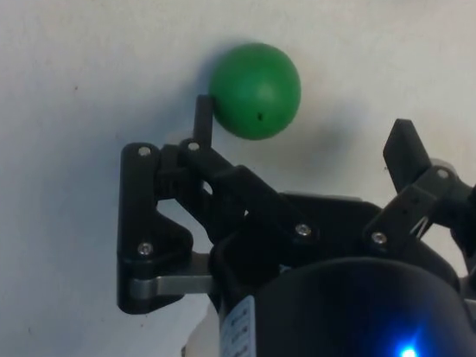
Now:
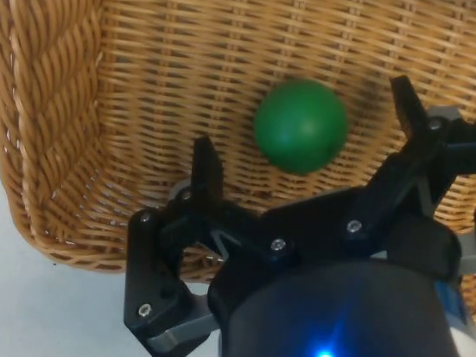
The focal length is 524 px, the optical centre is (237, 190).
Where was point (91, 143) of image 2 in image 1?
out of view
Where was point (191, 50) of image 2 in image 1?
out of view
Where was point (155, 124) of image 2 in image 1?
out of view
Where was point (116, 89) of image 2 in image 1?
out of view
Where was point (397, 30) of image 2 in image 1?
out of view
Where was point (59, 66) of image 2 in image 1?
out of view
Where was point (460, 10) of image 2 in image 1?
out of view
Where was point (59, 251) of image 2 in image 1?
out of view
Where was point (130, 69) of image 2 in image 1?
out of view
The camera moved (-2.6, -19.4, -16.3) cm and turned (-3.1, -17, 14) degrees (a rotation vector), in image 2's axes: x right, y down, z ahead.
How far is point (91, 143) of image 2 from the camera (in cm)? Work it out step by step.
Match in image 1: out of view, so can't triangulate
Estimated depth: about 27.1 cm
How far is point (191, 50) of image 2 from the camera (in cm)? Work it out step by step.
Match in image 1: out of view, so can't triangulate
Estimated depth: about 24.3 cm
